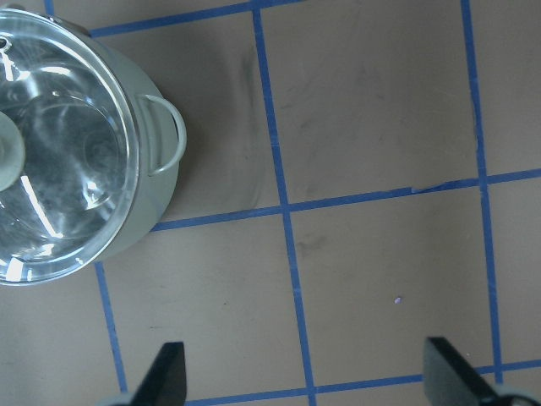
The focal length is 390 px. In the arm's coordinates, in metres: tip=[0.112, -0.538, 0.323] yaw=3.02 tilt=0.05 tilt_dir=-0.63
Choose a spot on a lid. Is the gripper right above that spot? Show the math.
Lid: at (68, 139)
Spot straight below the gripper: (295, 233)
Offset right in the picture ≈ -0.253 m
Offset up in the picture ≈ 0.115 m
Picture right, in the arm's axes = (cos(yaw), sin(yaw)) = (cos(3.02), sin(3.02)) = (-0.993, 0.121)
Picture up, in the arm's axes = (-sin(yaw), cos(yaw)) = (-0.121, -0.993)
Move = offset right × picture right + offset up × picture up = -0.253 × (-0.993, 0.121) + 0.115 × (-0.121, -0.993) = (0.237, -0.145) m
Target = tip + move = (0.112, -0.538) + (0.237, -0.145) = (0.349, -0.683) m
Length of the move = √(0.237² + (-0.145)²) = 0.278 m
Lined up (within 0.02 m)? 0.278 ≥ 0.02, so no
